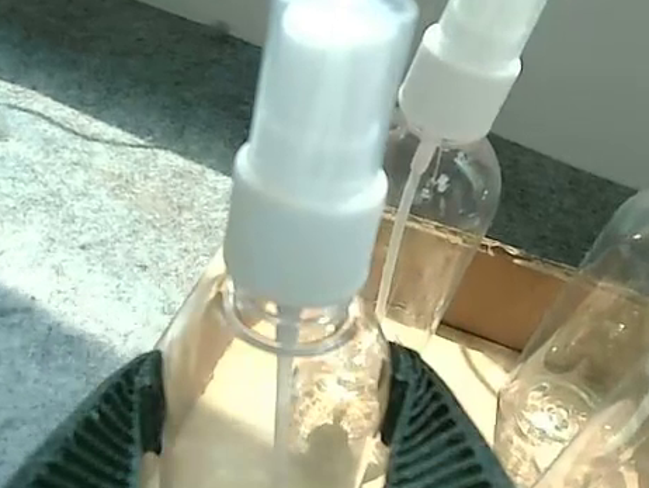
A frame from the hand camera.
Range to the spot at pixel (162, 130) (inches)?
12 in.
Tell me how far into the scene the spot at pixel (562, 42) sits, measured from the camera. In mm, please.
307 mm.
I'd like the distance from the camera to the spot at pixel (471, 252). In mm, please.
178 mm.
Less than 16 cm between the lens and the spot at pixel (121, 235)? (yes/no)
No.
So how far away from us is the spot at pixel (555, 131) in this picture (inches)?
13 in.
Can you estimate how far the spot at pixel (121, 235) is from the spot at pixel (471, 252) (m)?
0.14 m.
